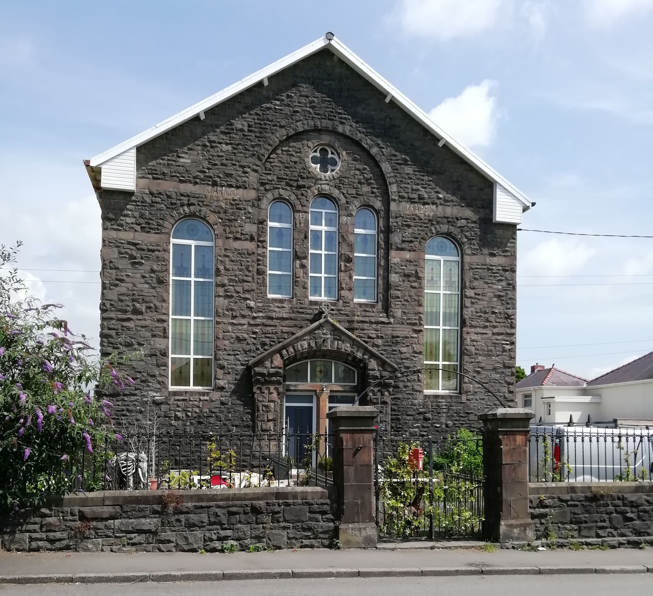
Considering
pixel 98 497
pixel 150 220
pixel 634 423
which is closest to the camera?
pixel 98 497

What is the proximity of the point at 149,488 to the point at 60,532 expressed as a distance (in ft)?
7.55

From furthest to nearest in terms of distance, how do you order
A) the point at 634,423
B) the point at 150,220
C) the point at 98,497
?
the point at 634,423 → the point at 150,220 → the point at 98,497

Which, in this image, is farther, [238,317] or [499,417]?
[238,317]

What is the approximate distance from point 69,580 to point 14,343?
11.2 feet

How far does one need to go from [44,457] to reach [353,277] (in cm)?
1181

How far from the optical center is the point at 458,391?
22.1 meters

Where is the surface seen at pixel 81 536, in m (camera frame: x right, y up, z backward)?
(-3.44, -3.34, -11.09)

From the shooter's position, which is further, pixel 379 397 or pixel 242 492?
pixel 379 397

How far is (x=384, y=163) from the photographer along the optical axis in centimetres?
2194

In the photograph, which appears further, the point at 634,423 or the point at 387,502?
the point at 634,423

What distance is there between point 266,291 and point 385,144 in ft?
17.6

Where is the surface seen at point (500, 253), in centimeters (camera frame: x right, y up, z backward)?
(499, 126, -2266)

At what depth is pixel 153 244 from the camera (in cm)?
2011

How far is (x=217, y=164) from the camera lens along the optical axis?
20750 mm

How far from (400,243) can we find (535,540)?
10846 millimetres

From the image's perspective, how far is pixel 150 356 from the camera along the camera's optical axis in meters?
19.9

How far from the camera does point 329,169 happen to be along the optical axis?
854 inches

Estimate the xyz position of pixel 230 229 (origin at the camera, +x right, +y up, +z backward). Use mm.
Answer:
(-2503, 1799, -20656)

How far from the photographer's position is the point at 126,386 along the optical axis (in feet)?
64.5

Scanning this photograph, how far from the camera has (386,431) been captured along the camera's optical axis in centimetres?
2092

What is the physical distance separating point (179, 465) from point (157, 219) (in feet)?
34.3

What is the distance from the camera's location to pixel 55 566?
406 inches
